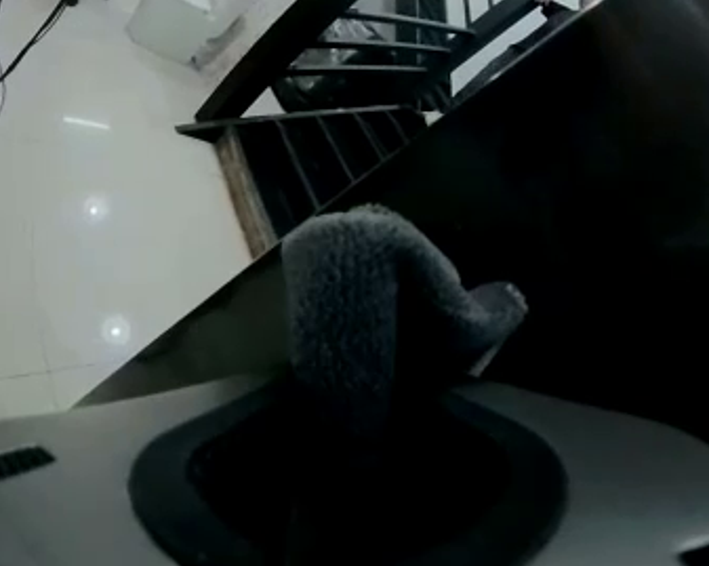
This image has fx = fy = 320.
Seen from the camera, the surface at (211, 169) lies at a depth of one hundred forty centimetres.
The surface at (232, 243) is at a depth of one hundred thirty-three centimetres.
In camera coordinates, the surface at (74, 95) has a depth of ninety centimetres.
